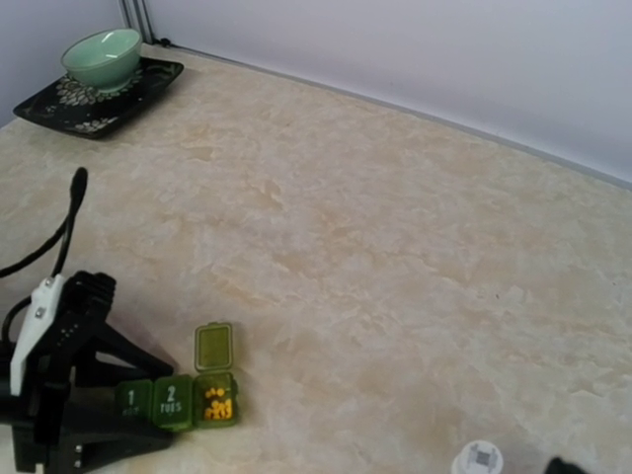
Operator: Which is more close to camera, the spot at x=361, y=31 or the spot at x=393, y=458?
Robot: The spot at x=393, y=458
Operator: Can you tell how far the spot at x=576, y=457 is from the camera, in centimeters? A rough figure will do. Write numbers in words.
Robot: Thirty-one centimetres
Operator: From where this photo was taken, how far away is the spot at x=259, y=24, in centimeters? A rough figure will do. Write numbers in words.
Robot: Seventy centimetres
